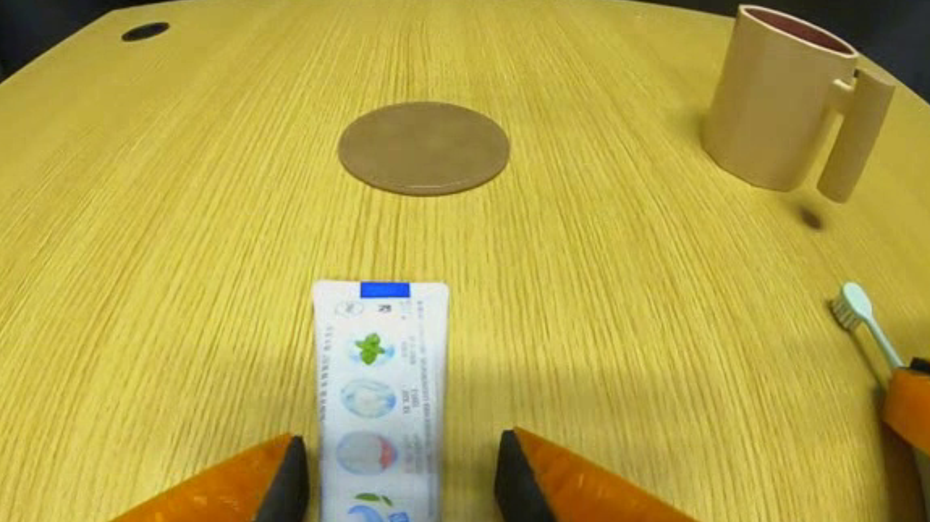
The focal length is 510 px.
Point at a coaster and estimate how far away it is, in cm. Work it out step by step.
Pixel: (424, 151)
Endpoints: (337, 148), (510, 148)
Size in the image = 510 - 337 = 173 px
Actual size ≈ 9.3 cm
Depth = focal length * actual size / size in the image = 510 * 9.3 / 173 = 27.4 cm
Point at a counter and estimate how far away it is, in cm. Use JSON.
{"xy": [59, 291], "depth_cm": 18.7}
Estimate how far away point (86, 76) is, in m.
0.376
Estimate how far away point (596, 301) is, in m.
0.189
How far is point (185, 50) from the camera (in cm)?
40.1
